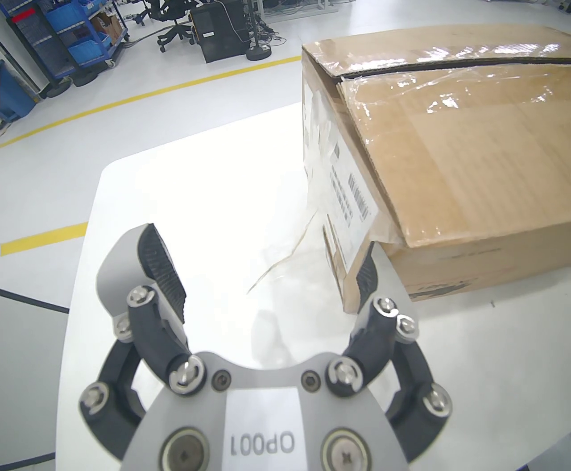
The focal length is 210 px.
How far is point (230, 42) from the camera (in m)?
2.028
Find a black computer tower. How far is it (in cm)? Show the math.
Pixel: (213, 22)
Opposite edges: (197, 35), (246, 23)
Size in pixels = √((246 − 197)² + (35 − 23)²) = 50 px
Actual size ≈ 48.2 cm
Distance = focal length × actual size ÷ size in pixels = 210 × 48.2 ÷ 50 = 202.4 cm
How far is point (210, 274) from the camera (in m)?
0.285
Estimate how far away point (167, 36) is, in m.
2.540
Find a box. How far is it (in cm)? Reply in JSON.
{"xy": [476, 175], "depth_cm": 11.6}
